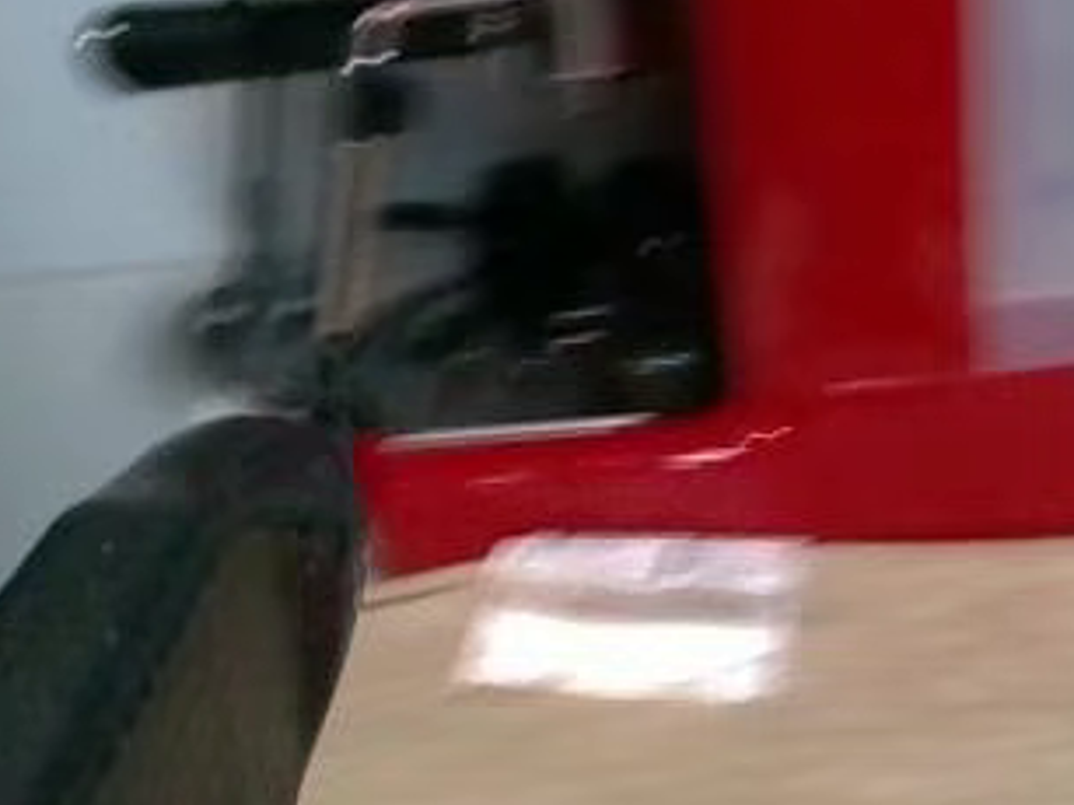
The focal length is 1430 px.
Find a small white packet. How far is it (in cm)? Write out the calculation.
Pixel: (585, 614)
Endpoints: (479, 610), (794, 622)
Size in the image = √((794 − 479)² + (622 − 610)²) = 315 px
Actual size ≈ 8.1 cm
Distance = focal length × actual size ÷ size in the image = 1430 × 8.1 ÷ 315 = 36.8 cm
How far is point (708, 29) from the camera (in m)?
0.36
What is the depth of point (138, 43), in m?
0.43
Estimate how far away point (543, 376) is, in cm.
43.6
